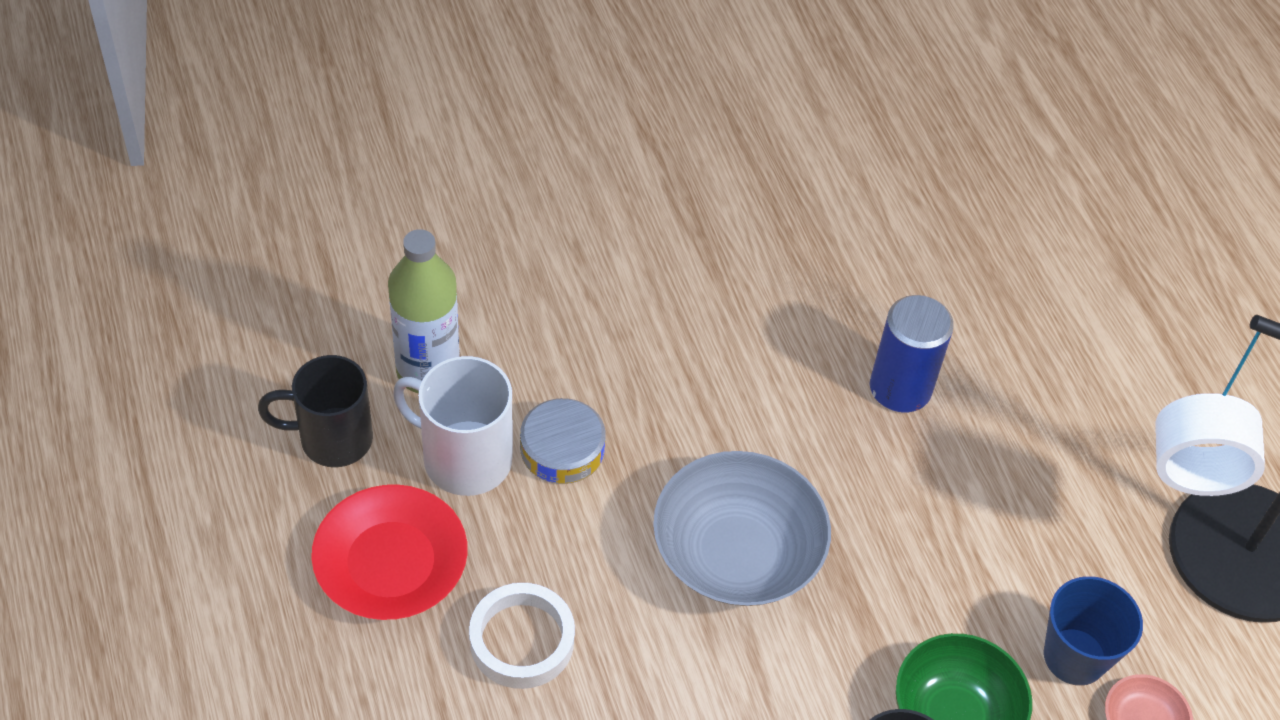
Question: If you stretched a string from the spot at 314,566 straight to the spot at 486,258, how long would it be in meters?
Answer: 0.42

Question: I'd like the distance from the camera to the can located at 562,441. (Unit: meters)
Answer: 1.80

Question: Which sits closer to the camera, the spot at 601,217 or the plate located at 389,552, in this frame?
Answer: plate located at 389,552

Question: How far does the mug located at 327,395 lie from the point of view of this shot in meters?
Answer: 1.82

Question: How far is the spot at 486,258 from where the picture was taken in meters?
Answer: 1.97

Question: What is the Euclidean distance between the mug located at 327,395 and the can located at 562,441 in meters?
Answer: 0.24

Question: What is the distance between the camera and the spot at 86,198 in meters?
Answer: 1.99

